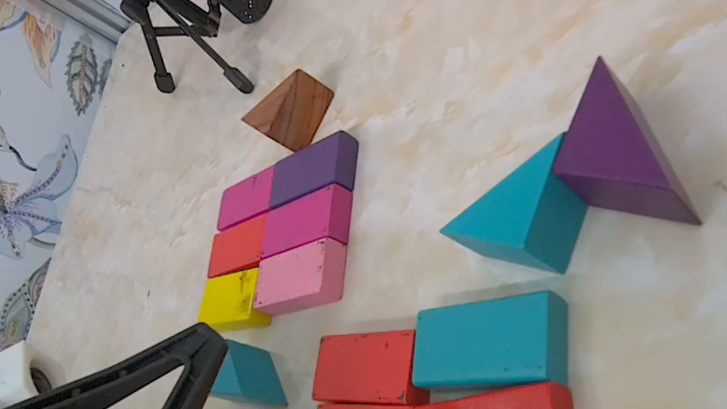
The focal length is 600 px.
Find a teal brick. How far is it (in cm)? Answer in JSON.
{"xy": [489, 343], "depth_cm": 22.2}
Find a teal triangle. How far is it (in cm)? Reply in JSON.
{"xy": [518, 224], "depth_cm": 20.9}
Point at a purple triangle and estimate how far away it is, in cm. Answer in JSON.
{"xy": [614, 167], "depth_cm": 19.1}
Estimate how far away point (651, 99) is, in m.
0.222
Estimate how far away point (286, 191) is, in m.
0.357
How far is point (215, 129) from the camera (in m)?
0.491
